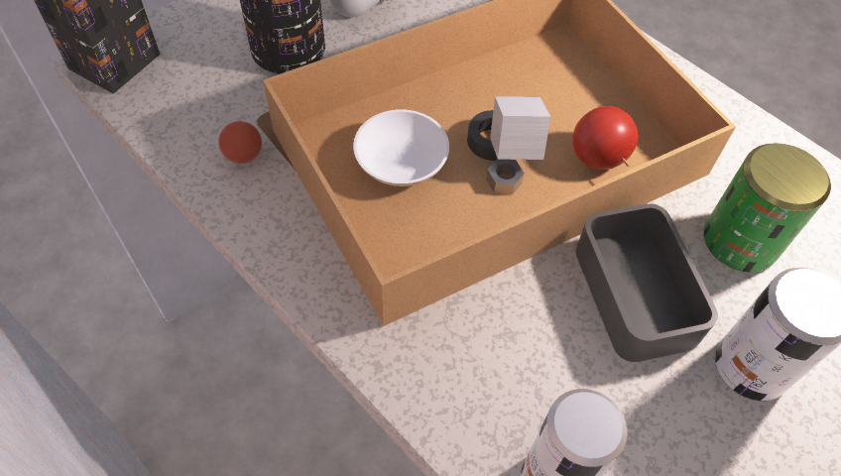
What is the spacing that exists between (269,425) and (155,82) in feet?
2.69

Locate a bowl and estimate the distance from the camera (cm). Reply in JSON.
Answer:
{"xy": [401, 147], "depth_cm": 78.4}

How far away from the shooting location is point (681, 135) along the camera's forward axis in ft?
2.60

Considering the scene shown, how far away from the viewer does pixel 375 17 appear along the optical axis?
0.90m

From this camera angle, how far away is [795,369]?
0.59 meters

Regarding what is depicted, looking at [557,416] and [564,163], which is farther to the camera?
[564,163]

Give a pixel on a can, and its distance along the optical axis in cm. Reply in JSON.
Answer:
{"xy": [781, 334], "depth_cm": 56.4}

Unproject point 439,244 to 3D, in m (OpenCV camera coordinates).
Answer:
(0.019, 0.006, 0.724)

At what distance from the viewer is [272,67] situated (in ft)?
2.73

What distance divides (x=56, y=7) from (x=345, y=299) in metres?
0.41

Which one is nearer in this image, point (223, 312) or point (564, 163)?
point (564, 163)

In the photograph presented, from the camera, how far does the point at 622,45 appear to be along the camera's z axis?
2.697ft

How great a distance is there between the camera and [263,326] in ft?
5.14

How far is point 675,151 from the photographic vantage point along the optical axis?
70.3cm

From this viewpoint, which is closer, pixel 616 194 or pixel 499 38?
pixel 616 194

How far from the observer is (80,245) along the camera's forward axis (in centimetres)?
166.3

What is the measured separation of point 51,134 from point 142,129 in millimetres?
1208

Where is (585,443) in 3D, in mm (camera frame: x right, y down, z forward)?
(107, 134, 489)

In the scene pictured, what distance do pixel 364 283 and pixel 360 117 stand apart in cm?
21.6
